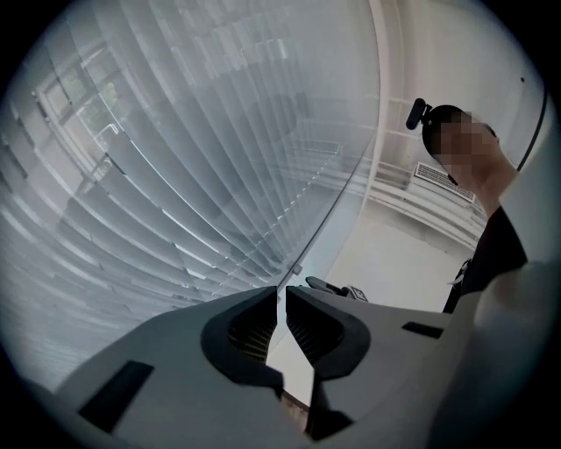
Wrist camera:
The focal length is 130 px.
Guess how far the spot at <308, 174> is from the lens. Approximately 258 millimeters.
Depth of the spot at <358, 128> from the viewer? The camera is 383 millimeters from the spot at <358, 128>.
What's the range from the camera to the spot at <376, 317>? Roughly 52 millimeters.
How far is the spot at <370, 256> from the spot at <288, 264>? Roughly 1270 millimeters.
At what distance from the camera does the spot at <370, 256> appear? Close to 1215 millimeters.
